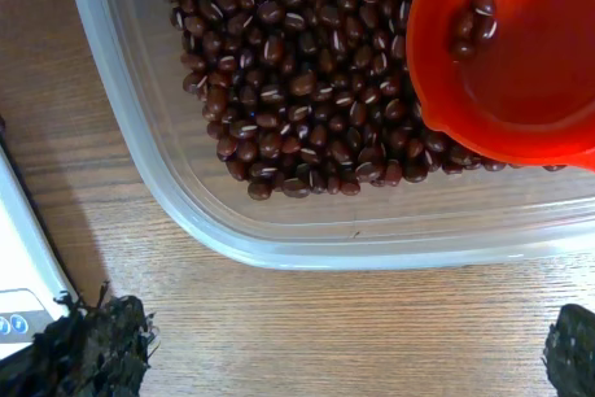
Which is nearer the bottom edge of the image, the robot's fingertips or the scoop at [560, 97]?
the robot's fingertips
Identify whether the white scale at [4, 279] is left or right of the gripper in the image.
left
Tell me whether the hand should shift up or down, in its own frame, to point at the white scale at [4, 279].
down
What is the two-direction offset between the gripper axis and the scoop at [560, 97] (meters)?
0.055 right, then 0.042 up
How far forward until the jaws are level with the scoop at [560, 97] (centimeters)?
3.7
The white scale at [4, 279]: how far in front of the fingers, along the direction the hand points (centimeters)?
10.8
